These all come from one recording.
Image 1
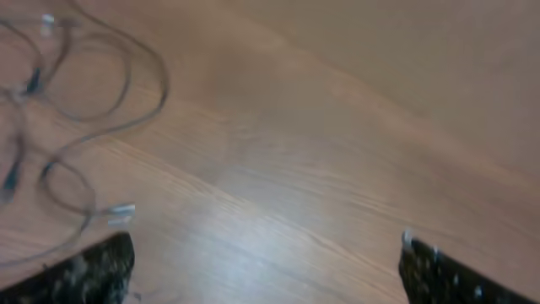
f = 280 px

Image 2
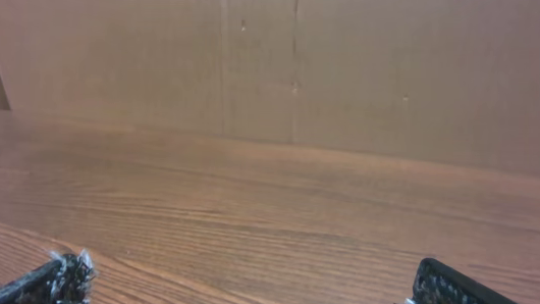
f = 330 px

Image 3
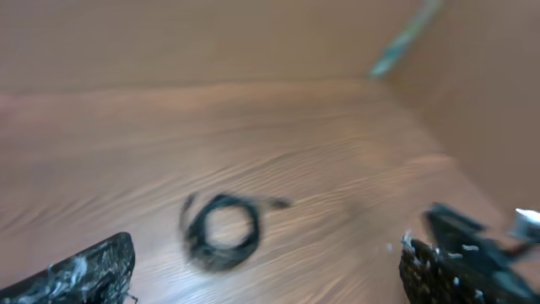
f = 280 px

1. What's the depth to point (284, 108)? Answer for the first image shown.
54.3 cm from the camera.
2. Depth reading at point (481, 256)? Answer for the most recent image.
That's 34.2 cm.
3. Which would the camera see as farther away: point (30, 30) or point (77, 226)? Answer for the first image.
Point (30, 30), it's more distant.
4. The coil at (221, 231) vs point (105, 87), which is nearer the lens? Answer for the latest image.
The coil at (221, 231).
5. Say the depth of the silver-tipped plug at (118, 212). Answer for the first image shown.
I'd say 39.3 cm.
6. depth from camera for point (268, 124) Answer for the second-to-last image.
Depth: 66.7 cm.
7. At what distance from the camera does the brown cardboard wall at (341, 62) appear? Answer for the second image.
Somewhere near 58.1 cm.
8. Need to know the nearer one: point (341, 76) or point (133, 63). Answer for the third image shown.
point (133, 63)
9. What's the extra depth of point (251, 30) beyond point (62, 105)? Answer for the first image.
Point (251, 30) is farther by 17.1 cm.
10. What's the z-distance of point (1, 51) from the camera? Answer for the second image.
The camera is 82.7 cm from point (1, 51).
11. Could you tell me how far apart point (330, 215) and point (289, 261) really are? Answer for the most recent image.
I get 14.8 cm.
